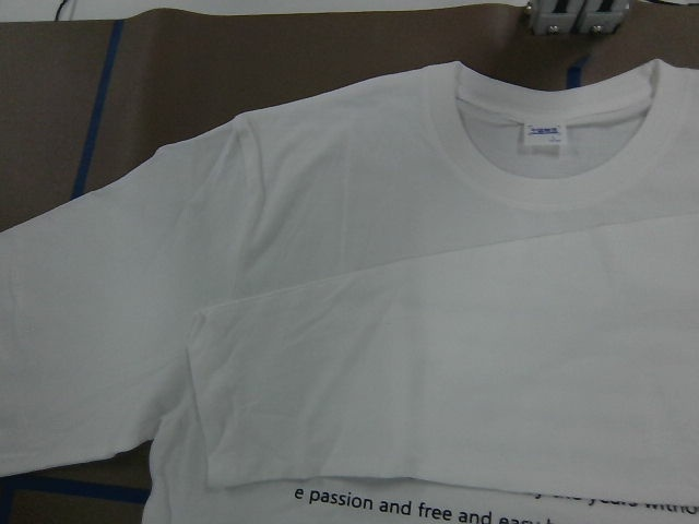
depth of the surface at column 485, row 171: 381mm
the surface at column 607, row 176 camera depth: 368mm
Distance (the collar at column 558, row 164, the chest at column 402, row 218): 123mm
the collar at column 558, row 164 camera distance: 375mm
the surface at column 378, row 69 depth value: 417mm
Euclidean distance the surface at column 607, row 176 to the surface at column 378, row 69: 197mm
